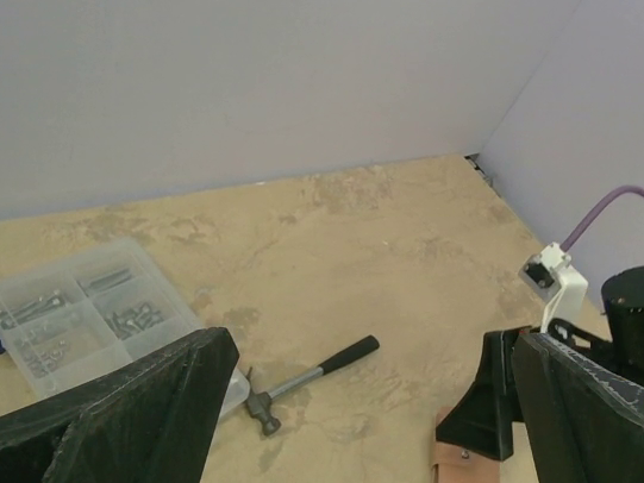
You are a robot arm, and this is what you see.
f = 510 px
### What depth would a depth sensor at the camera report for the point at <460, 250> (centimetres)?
74 centimeters

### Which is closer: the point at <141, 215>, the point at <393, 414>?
the point at <393, 414>

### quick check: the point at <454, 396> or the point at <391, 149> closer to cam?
the point at <454, 396>

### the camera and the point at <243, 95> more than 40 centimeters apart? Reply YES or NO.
YES

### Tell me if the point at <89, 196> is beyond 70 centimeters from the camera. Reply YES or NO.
NO

